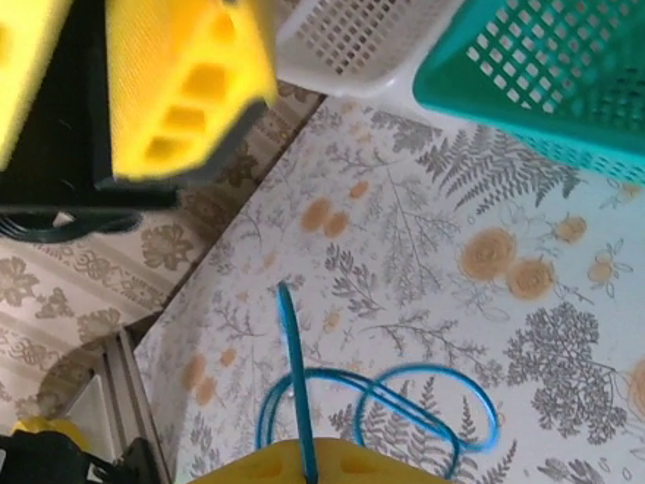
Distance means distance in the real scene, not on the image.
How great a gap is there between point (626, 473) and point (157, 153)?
0.264m

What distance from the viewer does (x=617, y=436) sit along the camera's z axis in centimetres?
28.0

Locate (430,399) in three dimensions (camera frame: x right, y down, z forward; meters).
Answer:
(0.068, 0.100, 0.366)

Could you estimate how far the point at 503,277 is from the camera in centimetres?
37.6

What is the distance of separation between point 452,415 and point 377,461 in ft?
0.941

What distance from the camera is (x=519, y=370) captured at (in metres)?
0.334

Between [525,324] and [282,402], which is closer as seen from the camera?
[525,324]

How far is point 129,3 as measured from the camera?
119mm

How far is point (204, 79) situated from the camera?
0.106 metres

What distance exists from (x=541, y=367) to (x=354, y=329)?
158 mm

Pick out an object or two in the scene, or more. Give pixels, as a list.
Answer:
- blue cable (298, 370)

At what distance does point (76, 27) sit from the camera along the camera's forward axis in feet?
0.468

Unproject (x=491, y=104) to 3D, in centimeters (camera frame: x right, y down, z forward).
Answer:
(8.9, -7.2, 30.5)

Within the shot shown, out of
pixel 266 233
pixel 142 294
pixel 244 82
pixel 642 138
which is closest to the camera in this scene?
pixel 244 82

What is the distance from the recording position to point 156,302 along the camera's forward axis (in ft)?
2.522

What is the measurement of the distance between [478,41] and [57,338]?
620 millimetres

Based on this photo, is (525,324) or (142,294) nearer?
(525,324)

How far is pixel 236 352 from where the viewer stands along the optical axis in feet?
1.778
